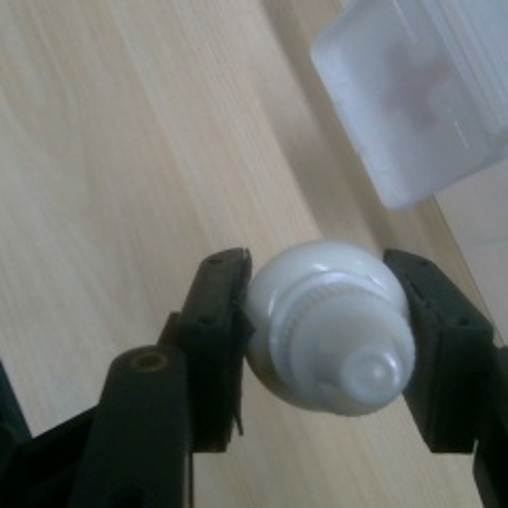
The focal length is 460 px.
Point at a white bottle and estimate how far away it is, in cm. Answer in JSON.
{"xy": [331, 343], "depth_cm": 7.1}
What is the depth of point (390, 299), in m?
0.085
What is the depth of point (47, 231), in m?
0.213
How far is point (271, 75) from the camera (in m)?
0.219
